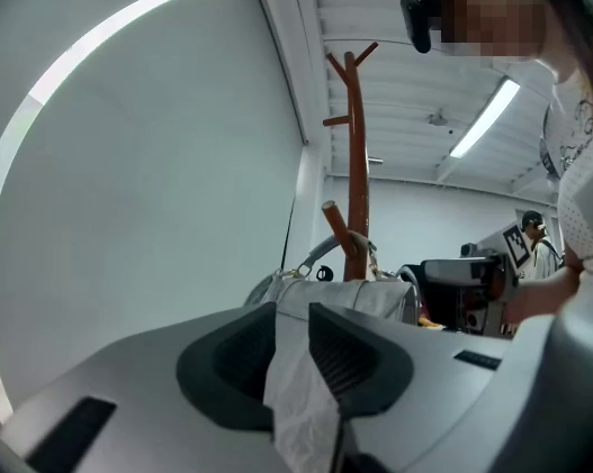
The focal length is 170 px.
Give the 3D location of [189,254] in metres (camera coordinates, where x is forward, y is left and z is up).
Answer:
(0.505, 0.352, -0.065)

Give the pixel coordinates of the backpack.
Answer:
(304,409)

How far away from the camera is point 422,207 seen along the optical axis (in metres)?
2.536

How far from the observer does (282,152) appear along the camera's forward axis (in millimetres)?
1279

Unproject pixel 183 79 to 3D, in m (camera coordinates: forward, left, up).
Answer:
(0.326, 0.338, 0.471)

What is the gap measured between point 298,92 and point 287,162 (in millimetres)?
690

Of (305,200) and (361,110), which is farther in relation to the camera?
(305,200)

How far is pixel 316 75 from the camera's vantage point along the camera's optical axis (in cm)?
115.8

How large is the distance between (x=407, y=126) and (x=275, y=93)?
180.1cm

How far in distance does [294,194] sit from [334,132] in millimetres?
1207

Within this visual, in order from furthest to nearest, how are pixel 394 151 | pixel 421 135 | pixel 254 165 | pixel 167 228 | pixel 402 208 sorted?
pixel 402 208 → pixel 394 151 → pixel 421 135 → pixel 254 165 → pixel 167 228

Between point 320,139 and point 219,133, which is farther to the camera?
point 320,139

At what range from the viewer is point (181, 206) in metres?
0.447

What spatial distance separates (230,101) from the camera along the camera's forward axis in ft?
1.832

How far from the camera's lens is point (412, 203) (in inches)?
101.36

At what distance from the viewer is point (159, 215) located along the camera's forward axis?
375 mm

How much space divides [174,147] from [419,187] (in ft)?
11.240

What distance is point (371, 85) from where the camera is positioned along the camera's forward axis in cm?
131.6
